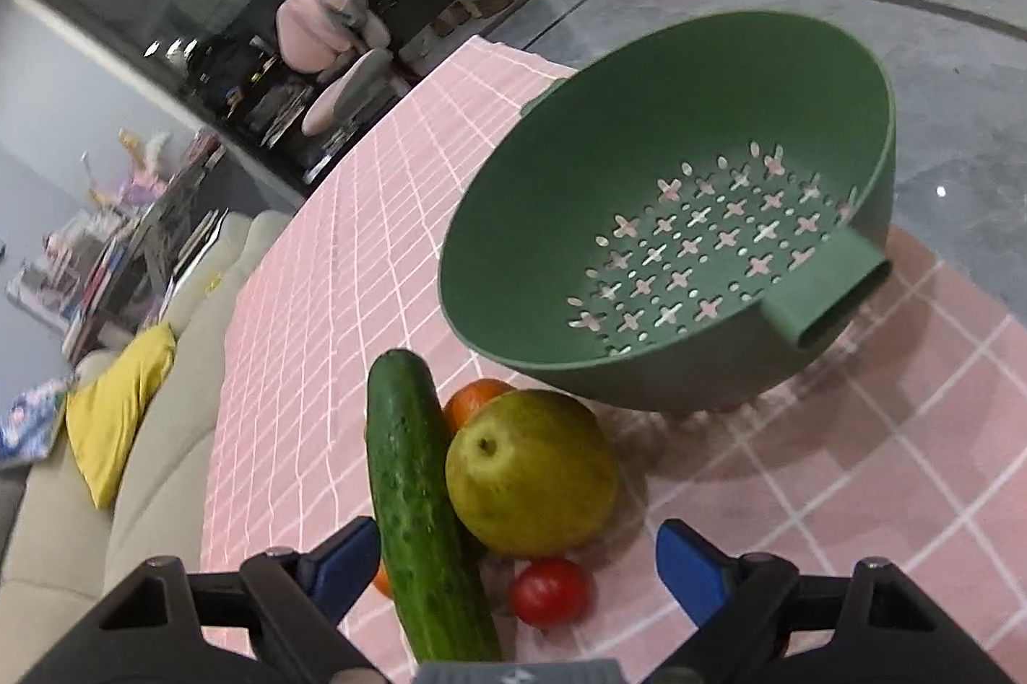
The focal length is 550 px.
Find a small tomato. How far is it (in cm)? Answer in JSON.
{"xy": [550, 592], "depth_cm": 20.4}
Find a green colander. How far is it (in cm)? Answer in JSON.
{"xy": [672, 202], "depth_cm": 29.0}
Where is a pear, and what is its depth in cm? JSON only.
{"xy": [531, 472], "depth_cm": 18.3}
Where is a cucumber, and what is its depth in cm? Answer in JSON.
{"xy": [426, 512], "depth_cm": 21.8}
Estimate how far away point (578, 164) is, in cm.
28.7
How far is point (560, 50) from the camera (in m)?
1.755
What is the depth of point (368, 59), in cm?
187.2
